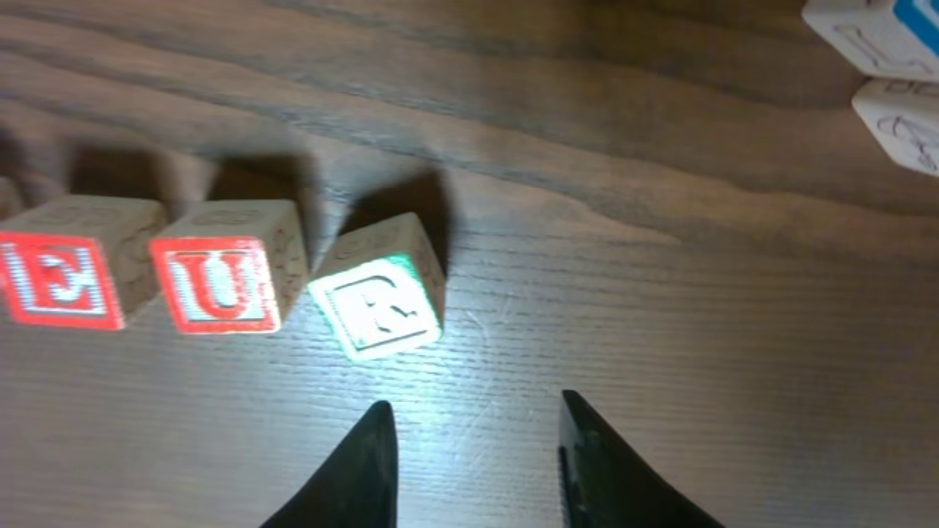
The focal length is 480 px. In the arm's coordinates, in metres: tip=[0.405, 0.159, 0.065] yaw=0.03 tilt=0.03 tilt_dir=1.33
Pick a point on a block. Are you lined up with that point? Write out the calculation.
Block: pixel (376, 286)
Going straight down, the gripper lands at: (464, 279)
Error right in the picture ≈ -0.024 m
Error up in the picture ≈ 0.012 m
Picture right, in the arm's axes = (cos(yaw), sin(yaw)) = (cos(0.03), sin(0.03)) = (1.000, 0.030)
Picture up, in the arm's axes = (-sin(yaw), cos(yaw)) = (-0.030, 1.000)
Move = error right * picture right + error up * picture up = -0.024 * (1.000, 0.030) + 0.012 * (-0.030, 1.000) = (-0.024, 0.011) m
Target = tip + move = (0.405, 0.159) + (-0.024, 0.011) = (0.381, 0.170) m
Length of the move = sqrt((-0.024)^2 + 0.011^2) = 0.026 m
Lined up (within 0.02 m)? 0.026 >= 0.02, so no
